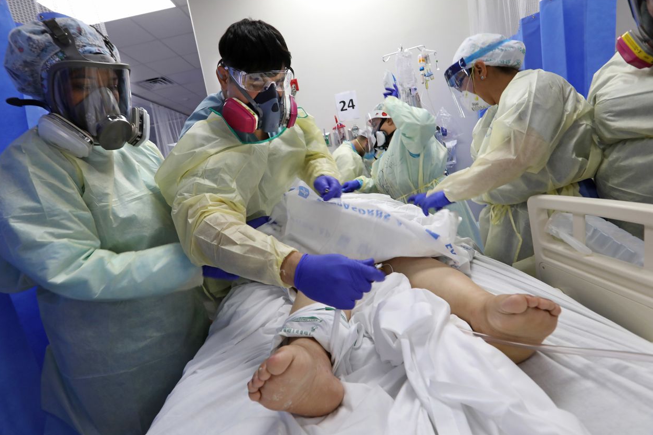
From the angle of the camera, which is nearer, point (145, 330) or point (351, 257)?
point (145, 330)

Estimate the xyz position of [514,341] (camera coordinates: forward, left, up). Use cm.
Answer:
(72, -40, -27)

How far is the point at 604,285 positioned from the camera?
90 cm

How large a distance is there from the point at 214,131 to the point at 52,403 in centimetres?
99

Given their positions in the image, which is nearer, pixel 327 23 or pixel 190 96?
pixel 327 23

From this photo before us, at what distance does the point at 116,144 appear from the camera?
3.16ft

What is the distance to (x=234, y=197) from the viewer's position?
992 mm

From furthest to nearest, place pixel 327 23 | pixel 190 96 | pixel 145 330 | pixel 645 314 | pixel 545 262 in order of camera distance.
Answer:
pixel 190 96 > pixel 327 23 > pixel 545 262 > pixel 145 330 > pixel 645 314

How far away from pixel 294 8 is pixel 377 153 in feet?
4.77

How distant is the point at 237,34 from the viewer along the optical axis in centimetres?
105

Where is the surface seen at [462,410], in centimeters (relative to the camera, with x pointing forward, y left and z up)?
(59, -24, -34)

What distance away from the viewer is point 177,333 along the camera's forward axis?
1.03 m

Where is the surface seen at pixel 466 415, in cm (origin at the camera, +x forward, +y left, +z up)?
(59, -25, -35)

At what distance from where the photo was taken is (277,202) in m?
1.30

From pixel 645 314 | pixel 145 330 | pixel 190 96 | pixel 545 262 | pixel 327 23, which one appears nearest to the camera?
pixel 645 314

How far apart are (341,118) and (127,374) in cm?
248

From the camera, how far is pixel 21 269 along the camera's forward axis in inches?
32.2

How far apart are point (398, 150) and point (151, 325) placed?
1.82 m

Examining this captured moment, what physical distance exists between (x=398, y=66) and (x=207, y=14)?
1.72 m

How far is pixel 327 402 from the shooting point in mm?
677

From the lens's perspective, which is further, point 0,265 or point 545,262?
point 545,262

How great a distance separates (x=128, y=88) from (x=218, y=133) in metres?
0.29

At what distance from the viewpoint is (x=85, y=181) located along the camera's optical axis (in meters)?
0.94
